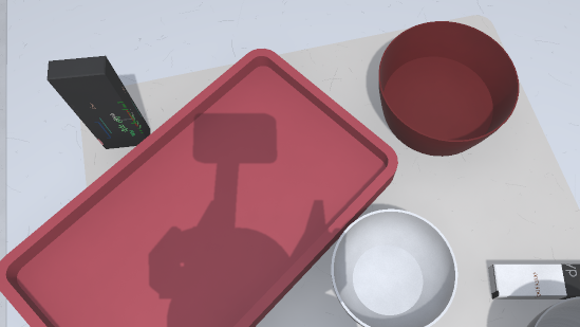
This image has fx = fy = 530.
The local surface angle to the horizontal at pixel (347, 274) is 47°.
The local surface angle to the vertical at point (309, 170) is 90°.
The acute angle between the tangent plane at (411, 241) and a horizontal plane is 50°.
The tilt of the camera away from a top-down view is 24°.
